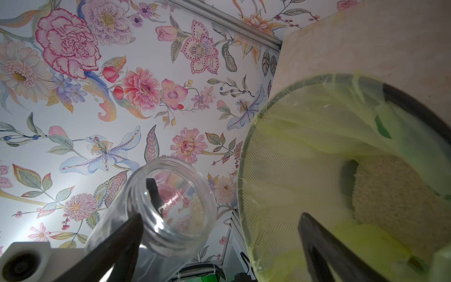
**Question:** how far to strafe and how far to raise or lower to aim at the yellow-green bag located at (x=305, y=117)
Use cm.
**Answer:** I'd say 11.5 cm right and 1.2 cm up.

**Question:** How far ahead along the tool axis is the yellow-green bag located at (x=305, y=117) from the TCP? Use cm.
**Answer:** Approximately 14.3 cm.

